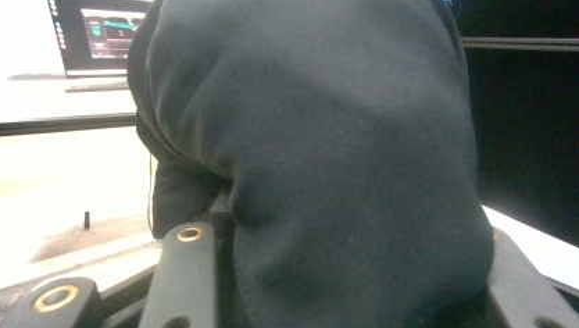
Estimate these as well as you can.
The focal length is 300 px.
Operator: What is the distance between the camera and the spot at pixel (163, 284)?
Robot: 62 millimetres
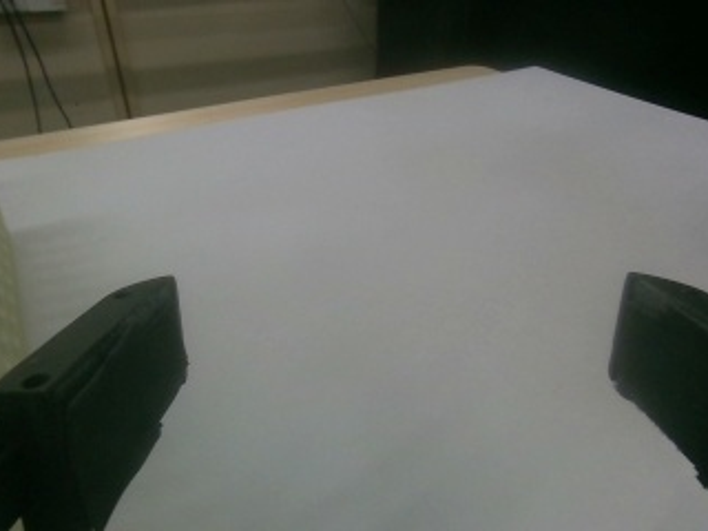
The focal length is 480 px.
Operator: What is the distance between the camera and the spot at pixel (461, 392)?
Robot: 208 millimetres
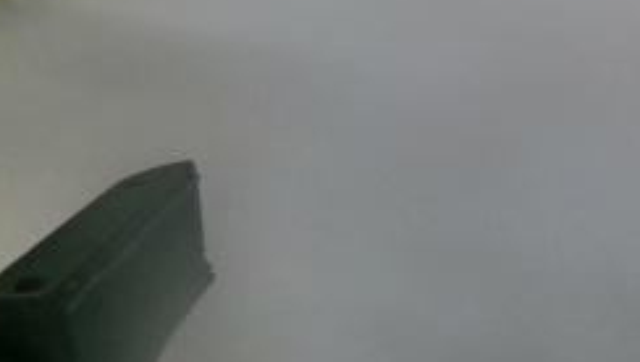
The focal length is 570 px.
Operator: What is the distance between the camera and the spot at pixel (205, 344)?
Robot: 171 millimetres
